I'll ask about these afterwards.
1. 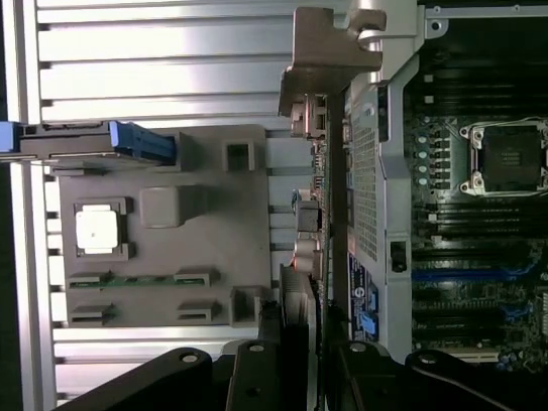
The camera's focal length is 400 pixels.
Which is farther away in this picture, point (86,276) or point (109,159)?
point (86,276)
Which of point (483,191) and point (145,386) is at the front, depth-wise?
point (145,386)
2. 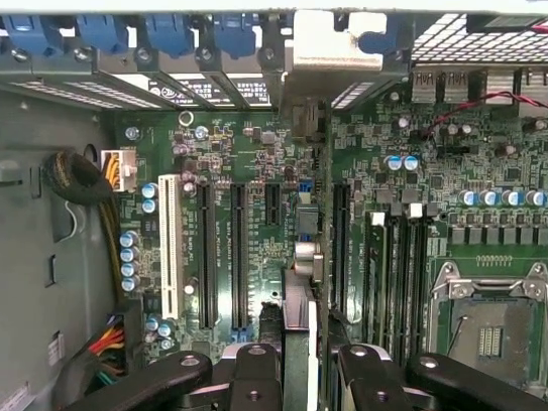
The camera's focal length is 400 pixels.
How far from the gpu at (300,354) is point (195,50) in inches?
4.0
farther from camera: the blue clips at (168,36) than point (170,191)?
nope
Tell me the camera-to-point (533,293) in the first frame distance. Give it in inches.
15.6
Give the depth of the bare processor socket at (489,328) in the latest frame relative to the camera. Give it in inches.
9.7
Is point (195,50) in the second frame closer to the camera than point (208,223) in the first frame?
yep
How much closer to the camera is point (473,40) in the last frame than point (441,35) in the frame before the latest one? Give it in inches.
3.6
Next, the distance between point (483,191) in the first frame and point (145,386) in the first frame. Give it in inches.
15.4
